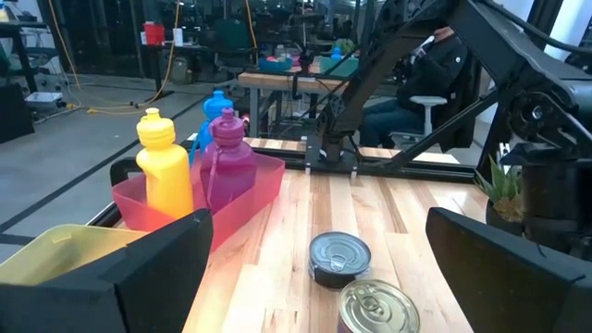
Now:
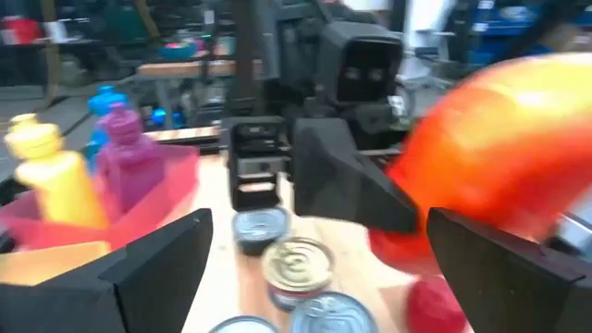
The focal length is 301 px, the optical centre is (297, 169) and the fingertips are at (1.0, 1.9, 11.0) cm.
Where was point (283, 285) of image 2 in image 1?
[359, 331]
